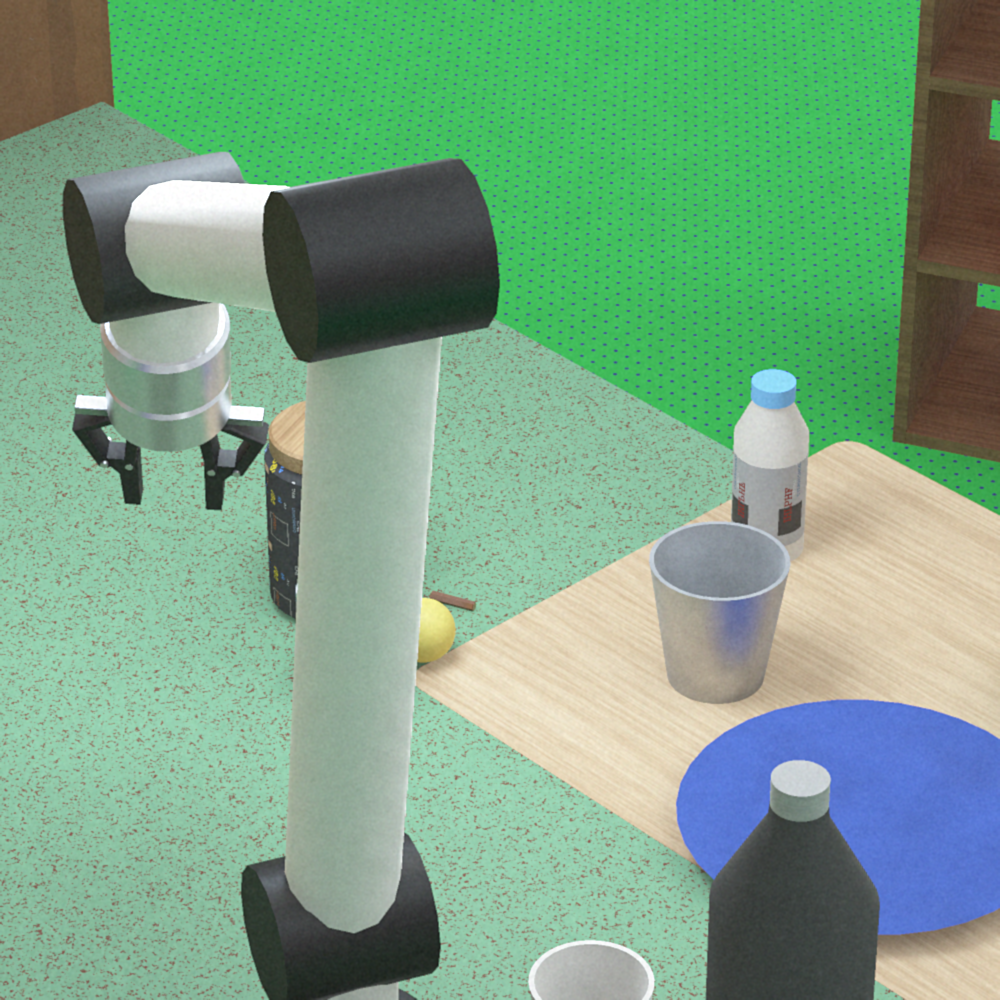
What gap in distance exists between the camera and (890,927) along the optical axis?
90.46 inches

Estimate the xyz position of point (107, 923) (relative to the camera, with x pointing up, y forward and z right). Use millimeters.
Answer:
(-257, 2324, -238)

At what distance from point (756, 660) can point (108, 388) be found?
508 mm

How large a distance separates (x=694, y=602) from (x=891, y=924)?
0.267m

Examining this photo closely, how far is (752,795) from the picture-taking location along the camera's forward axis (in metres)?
2.418

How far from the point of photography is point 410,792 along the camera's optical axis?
243.2 cm

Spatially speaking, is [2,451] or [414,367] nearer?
[414,367]

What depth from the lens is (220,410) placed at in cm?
223.0

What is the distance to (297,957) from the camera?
2.091 metres

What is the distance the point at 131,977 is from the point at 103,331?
0.390m

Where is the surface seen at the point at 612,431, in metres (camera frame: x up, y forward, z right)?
(0.050, 2.790, 0.082)

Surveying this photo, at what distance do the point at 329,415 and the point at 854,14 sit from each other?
3303mm

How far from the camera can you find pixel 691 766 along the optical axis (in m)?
2.430

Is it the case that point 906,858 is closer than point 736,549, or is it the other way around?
point 906,858

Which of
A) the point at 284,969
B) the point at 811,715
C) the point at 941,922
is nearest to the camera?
the point at 284,969

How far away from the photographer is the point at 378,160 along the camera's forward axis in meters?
4.709

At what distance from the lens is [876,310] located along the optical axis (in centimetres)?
440.3
